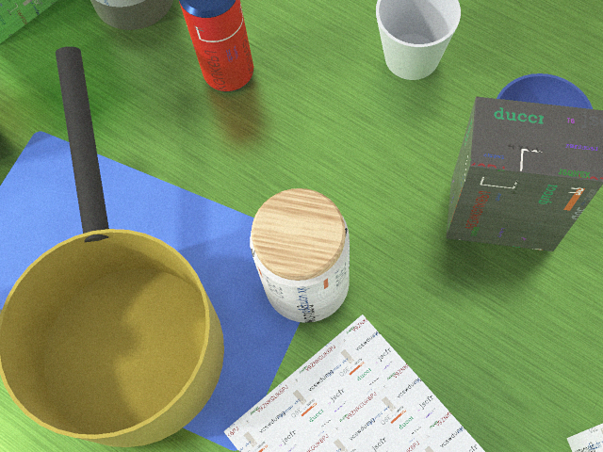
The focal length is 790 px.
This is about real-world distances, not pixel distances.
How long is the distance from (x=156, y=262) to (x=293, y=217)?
170 mm

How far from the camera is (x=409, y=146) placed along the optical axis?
2.572ft

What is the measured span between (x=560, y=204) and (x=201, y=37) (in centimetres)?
35.2

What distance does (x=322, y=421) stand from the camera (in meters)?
0.658

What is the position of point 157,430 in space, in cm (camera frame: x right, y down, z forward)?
(-11.7, 16.7, 65.1)

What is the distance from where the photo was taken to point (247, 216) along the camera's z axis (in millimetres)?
766

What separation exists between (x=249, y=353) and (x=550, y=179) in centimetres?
30.7

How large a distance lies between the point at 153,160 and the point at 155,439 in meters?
0.273

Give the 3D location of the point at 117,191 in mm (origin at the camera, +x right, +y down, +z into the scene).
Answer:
(-180, -34, 783)

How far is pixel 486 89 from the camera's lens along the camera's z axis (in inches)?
31.58

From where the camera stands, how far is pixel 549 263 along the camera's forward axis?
73.3cm

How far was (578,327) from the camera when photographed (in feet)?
2.327

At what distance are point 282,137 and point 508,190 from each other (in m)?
0.258

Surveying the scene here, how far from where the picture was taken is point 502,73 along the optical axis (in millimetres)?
808

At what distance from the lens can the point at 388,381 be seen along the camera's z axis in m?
0.666

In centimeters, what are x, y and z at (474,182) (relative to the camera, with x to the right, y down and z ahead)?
(13.7, -3.5, 62.2)

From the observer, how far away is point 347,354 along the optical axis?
677mm

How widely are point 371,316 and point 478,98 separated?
22.6 cm
